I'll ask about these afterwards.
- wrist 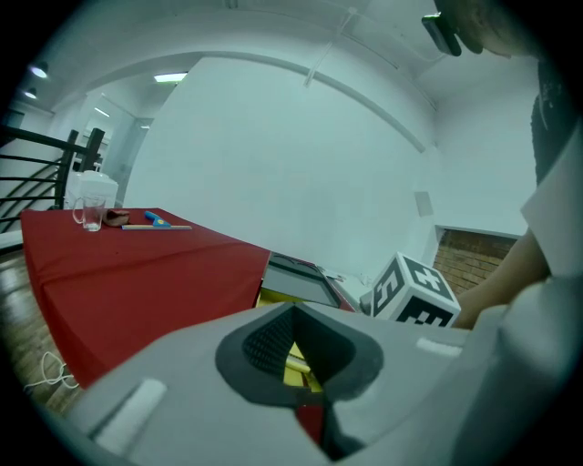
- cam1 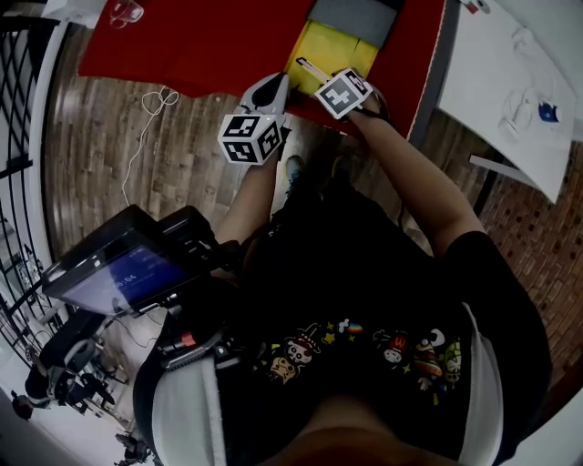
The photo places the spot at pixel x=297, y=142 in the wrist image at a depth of seventy-five centimetres.
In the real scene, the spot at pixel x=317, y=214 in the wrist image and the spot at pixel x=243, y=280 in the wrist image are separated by fifty-nine centimetres, point to point.
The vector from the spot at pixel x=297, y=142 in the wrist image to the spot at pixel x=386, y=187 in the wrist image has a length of seventy centimetres.
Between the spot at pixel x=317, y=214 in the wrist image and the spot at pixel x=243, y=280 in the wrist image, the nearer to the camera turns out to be the spot at pixel x=243, y=280 in the wrist image.
